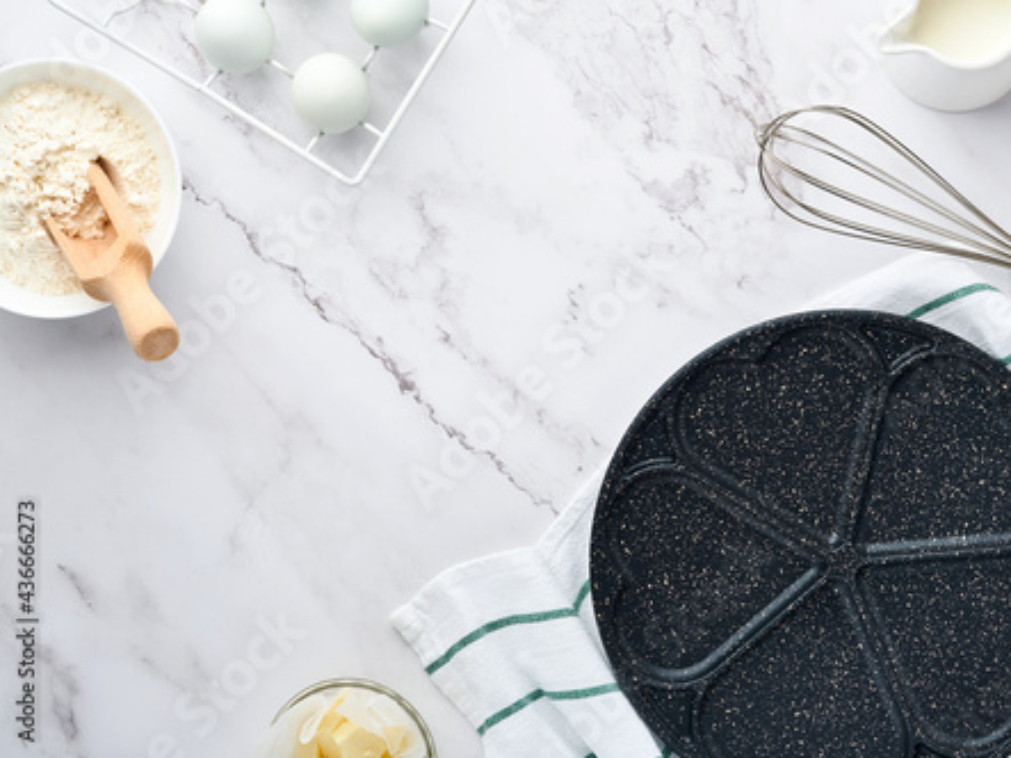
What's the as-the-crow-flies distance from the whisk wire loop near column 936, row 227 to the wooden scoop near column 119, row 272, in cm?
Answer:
They're about 43.9 cm apart.
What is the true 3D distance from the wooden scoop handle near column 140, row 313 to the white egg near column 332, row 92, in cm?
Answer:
Around 15.2 cm.
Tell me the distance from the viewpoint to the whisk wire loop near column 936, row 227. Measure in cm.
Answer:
98.6 cm from the camera.
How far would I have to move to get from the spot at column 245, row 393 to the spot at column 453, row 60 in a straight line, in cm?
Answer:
About 21.7 cm, straight-line.
